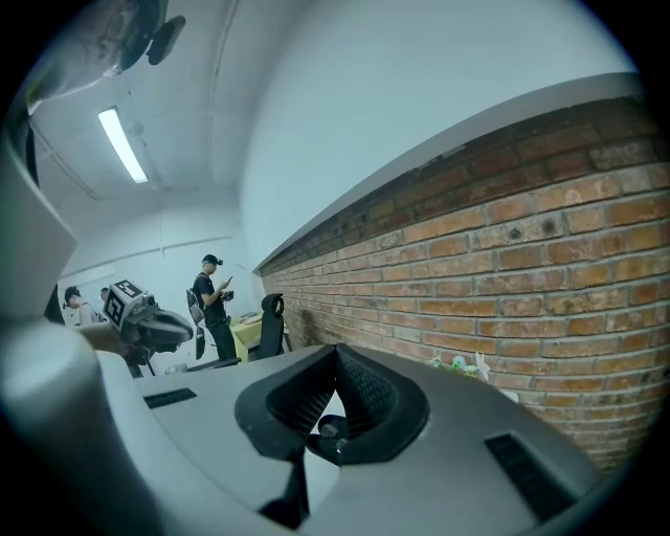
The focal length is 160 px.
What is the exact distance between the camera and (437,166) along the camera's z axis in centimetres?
34.9

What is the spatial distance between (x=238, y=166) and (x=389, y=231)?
2.89 metres

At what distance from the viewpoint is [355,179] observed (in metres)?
0.41

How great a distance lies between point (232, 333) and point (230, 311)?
1.06 metres

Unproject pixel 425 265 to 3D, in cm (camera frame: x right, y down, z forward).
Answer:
(27.3, -0.9, 44.9)

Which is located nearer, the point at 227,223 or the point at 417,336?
the point at 417,336

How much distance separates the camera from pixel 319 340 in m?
1.17

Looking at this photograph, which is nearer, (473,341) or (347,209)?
(473,341)

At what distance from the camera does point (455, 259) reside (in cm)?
37.3

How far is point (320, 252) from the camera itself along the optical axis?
35.70 inches

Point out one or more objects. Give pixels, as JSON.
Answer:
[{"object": "case", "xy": [330, 427]}]

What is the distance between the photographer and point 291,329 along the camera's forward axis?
69.34 inches

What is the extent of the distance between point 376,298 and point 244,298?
8.759 ft

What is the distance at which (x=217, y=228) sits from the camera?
2.40 meters

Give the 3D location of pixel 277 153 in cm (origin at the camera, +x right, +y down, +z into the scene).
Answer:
(-35.7, -69.9, 80.3)

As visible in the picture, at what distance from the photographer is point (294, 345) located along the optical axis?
72.05 inches

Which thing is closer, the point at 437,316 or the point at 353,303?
the point at 437,316

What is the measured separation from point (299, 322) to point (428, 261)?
1.32m
